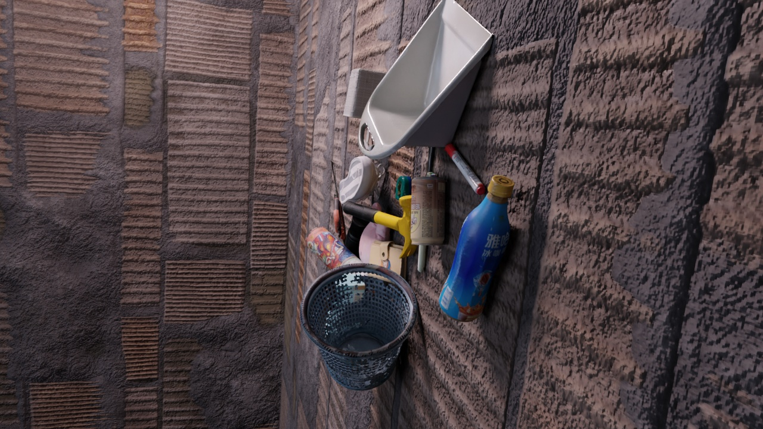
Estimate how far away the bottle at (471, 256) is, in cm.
74.4
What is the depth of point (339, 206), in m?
1.394
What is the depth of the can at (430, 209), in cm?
93.9
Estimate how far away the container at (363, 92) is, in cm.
130.5
